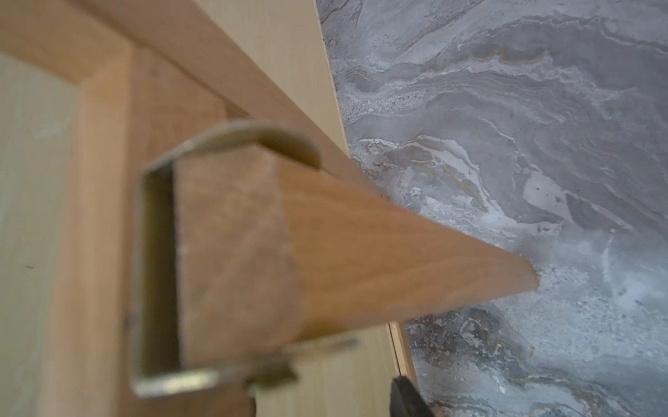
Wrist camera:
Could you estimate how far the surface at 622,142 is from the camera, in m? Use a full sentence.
The depth of the surface at 622,142 is 0.199 m.
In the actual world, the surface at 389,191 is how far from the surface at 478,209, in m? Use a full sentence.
The surface at 389,191 and the surface at 478,209 are 0.074 m apart.
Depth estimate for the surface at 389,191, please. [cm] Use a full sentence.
Seen from the camera, the surface at 389,191 lies at a depth of 27.3 cm.
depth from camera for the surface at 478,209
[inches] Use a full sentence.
The surface at 478,209 sits 9.2 in from the camera.
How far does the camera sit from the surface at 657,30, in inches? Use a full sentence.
The surface at 657,30 appears at a camera distance of 8.0 in.
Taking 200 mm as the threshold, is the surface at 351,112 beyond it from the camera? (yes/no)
Yes
